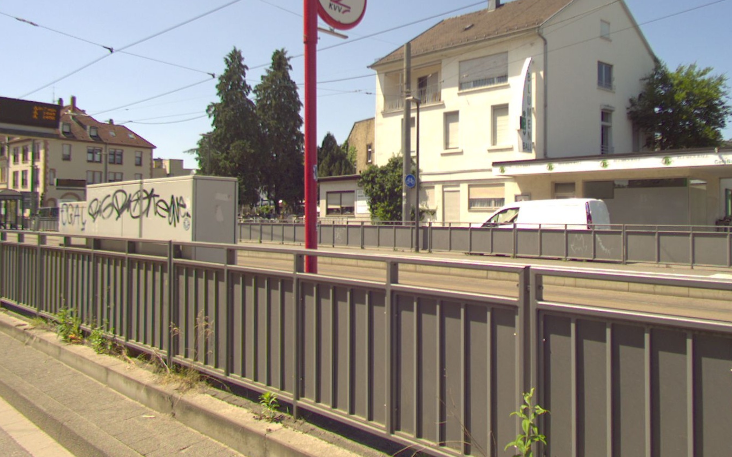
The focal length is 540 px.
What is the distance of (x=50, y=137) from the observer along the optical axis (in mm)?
10711

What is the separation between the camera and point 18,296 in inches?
253

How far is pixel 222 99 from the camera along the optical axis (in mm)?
48145

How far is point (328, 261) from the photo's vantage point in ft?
50.2

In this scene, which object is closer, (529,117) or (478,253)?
(478,253)

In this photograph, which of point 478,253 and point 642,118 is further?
point 642,118

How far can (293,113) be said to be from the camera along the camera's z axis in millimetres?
50859

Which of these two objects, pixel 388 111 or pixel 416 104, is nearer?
pixel 416 104

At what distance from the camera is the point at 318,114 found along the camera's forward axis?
3.26m

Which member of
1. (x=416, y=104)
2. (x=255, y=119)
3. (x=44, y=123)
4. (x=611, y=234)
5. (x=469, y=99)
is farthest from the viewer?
(x=255, y=119)

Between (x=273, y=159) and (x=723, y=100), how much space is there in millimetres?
38075

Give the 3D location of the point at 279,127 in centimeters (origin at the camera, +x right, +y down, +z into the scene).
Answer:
(-800, -921, 5042)

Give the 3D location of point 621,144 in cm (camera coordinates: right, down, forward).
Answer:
(1421, -450, 2906)

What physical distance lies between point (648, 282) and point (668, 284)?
340 millimetres

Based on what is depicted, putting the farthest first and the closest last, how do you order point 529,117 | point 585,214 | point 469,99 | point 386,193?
point 386,193 > point 469,99 > point 529,117 > point 585,214

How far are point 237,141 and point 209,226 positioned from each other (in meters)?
45.9

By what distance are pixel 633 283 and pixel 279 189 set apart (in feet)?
141

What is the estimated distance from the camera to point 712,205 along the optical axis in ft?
79.7

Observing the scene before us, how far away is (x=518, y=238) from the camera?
14.3 metres

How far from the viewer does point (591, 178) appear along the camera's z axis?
2366 centimetres

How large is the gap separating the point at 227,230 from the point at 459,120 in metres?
25.6

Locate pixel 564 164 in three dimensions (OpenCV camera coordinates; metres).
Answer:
(8.36, -2.62, 22.26)

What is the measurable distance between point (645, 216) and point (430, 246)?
1154 centimetres
